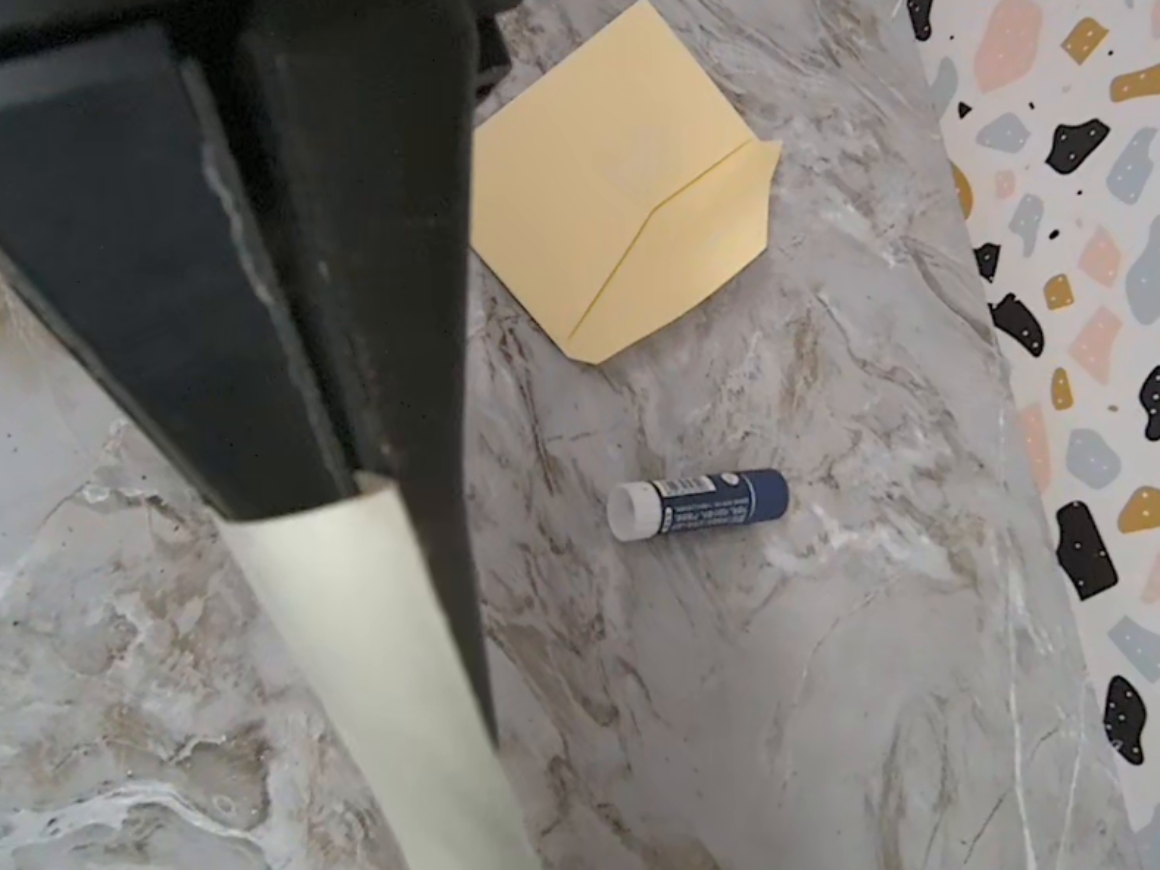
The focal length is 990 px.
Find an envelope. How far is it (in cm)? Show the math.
Pixel: (627, 165)
Endpoints: (535, 83), (705, 296)
Span in pixels = sqrt((705 - 535)^2 + (296 - 83)^2) = 273 px
Physical span ≈ 14.3 cm
Distance = focal length * physical span / span in pixels = 990 * 14.3 / 273 = 51.9 cm
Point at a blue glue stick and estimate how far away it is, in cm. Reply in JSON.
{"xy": [697, 502], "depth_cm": 47.5}
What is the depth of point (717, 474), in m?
0.522
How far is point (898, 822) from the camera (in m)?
0.509
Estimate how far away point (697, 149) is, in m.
0.589
